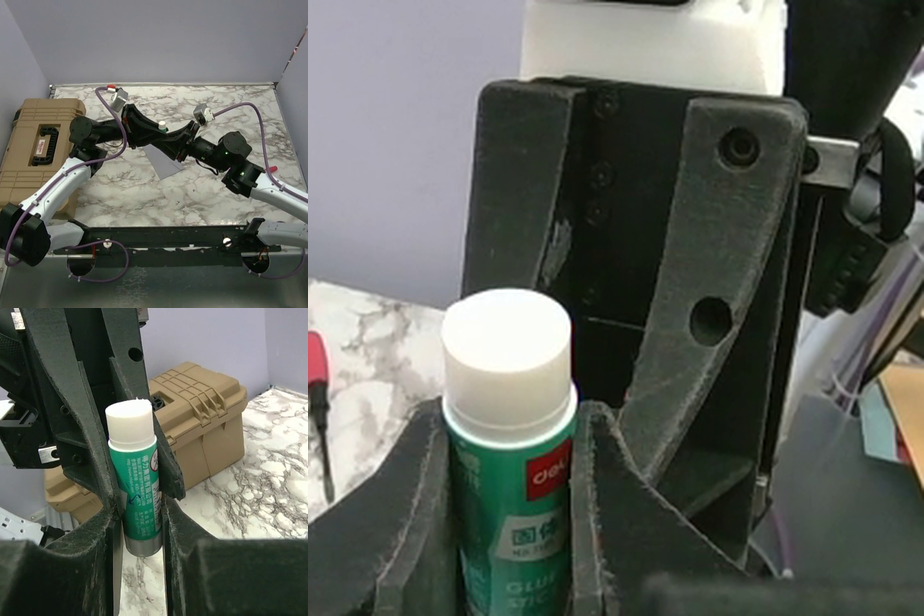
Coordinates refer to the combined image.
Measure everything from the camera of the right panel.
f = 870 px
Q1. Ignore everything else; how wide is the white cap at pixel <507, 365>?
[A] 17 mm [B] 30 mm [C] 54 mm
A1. A

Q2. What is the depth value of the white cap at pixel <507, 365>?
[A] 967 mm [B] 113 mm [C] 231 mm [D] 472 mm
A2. B

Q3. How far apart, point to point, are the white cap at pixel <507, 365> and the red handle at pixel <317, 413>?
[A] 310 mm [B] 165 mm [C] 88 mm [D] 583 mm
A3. D

